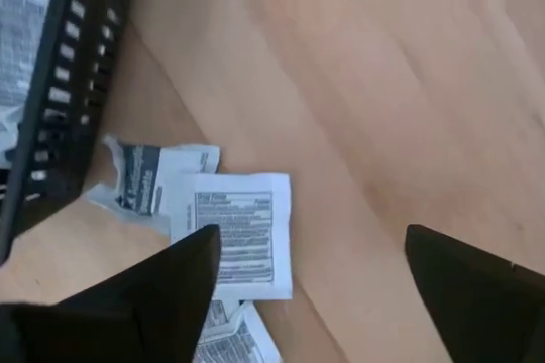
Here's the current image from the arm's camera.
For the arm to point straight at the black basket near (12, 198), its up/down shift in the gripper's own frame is 2 cm up.
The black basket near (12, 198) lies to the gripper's left.
